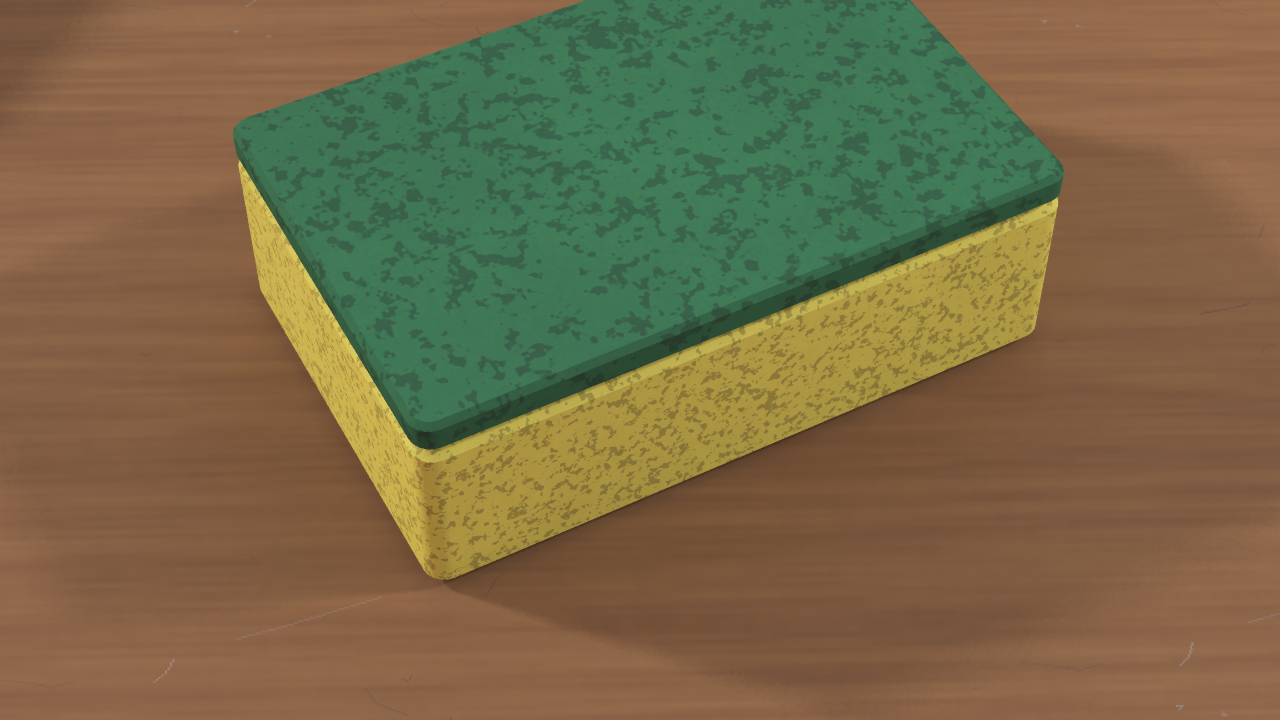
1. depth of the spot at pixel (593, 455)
363 mm.
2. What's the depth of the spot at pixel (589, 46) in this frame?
393 mm.
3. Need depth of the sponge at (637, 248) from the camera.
362 mm.
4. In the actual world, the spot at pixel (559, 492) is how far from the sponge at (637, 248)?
39 mm.
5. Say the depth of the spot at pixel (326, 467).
384 mm.
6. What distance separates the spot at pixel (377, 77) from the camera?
388 mm.
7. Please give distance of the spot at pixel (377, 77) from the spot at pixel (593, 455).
75 mm.
